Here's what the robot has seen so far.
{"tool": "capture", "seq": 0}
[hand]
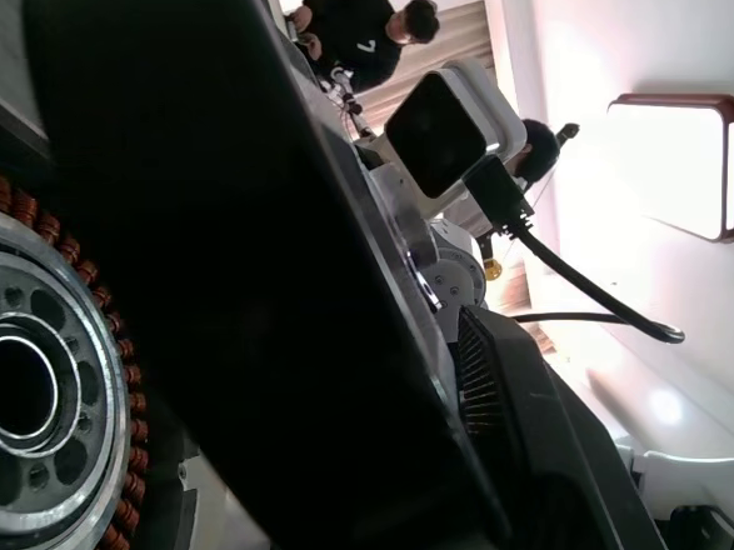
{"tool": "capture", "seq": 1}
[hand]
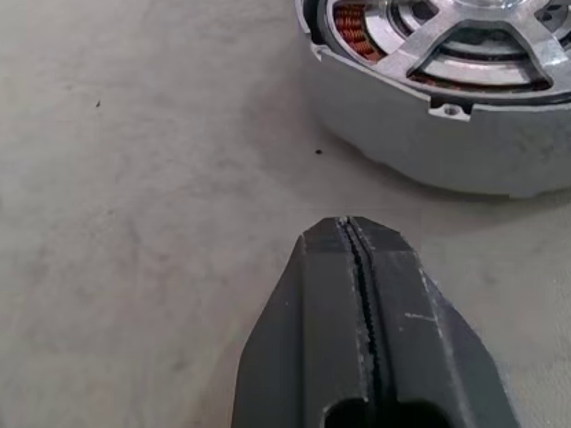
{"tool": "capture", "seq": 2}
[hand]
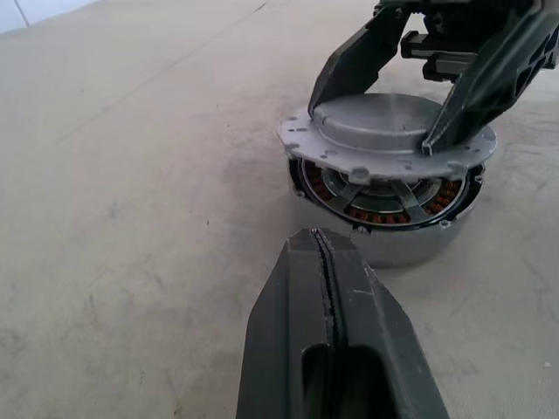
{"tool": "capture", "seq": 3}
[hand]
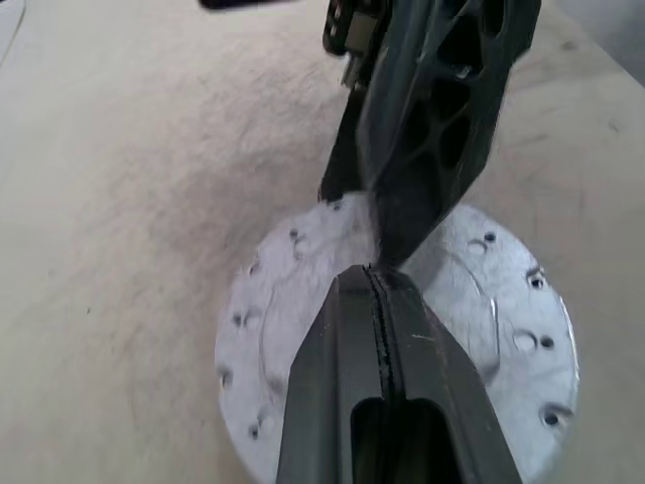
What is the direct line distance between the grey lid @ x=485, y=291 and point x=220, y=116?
About 174 millimetres.
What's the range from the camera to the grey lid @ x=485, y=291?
About 117 millimetres.
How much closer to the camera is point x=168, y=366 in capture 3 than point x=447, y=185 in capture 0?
56 millimetres.
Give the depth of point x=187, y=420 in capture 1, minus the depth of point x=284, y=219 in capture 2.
-71 millimetres.
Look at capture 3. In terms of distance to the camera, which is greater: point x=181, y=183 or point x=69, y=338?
Point x=181, y=183.
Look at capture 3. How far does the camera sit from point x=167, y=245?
About 182 millimetres.
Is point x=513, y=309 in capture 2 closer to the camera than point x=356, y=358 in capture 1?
No.
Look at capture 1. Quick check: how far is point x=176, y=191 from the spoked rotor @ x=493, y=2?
About 80 millimetres.
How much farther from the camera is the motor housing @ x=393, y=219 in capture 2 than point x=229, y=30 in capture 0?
66 millimetres.
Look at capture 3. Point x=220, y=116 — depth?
About 225 millimetres.
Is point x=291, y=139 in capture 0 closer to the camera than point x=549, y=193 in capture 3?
Yes.
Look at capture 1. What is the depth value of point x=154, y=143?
About 126 millimetres.
